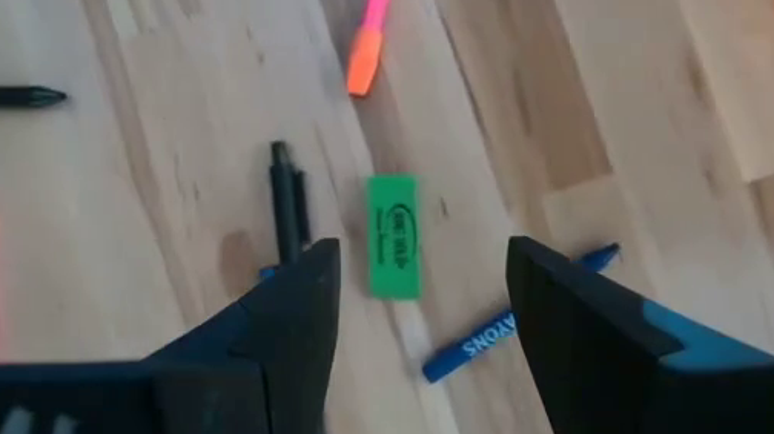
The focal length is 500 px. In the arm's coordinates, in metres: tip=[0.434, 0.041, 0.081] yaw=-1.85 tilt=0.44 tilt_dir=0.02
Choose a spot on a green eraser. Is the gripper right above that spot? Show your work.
Green eraser: at (393, 233)
Where the gripper would land: (440, 232)
Error right in the image ≈ -0.017 m
Error up in the image ≈ -0.001 m
Image right, in the arm's axes = (cos(yaw), sin(yaw)) = (cos(-1.85), sin(-1.85)) = (-0.276, -0.961)
Image up, in the arm's axes = (-sin(yaw), cos(yaw)) = (0.961, -0.276)
Move = error right · image right + error up · image up = -0.017 · (-0.276, -0.961) + (-0.001) · (0.961, -0.276) = (0.004, 0.017) m
New position = tip + move = (0.434, 0.041) + (0.004, 0.017) = (0.438, 0.058) m
Length of the move = √(0.004² + 0.017²) = 0.017 m
Lined up (within 0.02 m)? 0.017 < 0.02, so yes
